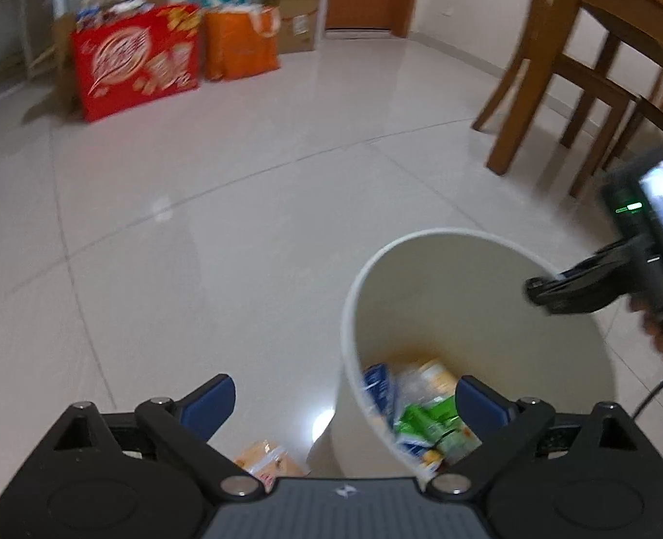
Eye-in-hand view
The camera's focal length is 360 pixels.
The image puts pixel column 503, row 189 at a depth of 806 millimetres.
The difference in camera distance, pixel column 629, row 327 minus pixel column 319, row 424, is 135 millimetres.
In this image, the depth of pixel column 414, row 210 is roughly 696 millimetres.
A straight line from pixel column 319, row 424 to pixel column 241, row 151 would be 633 millimetres long.
